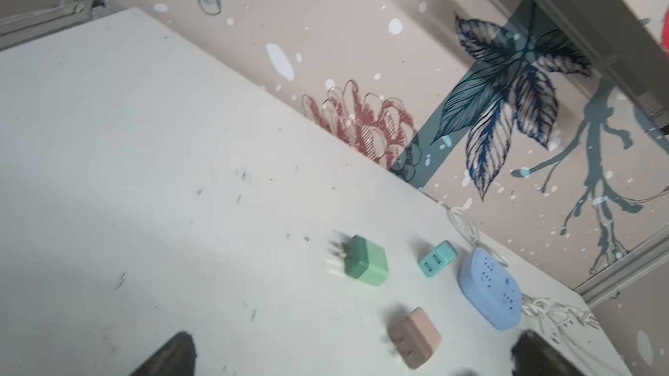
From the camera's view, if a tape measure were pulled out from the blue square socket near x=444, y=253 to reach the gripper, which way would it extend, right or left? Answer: Left.
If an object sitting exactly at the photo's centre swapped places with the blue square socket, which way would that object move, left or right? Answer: Right.
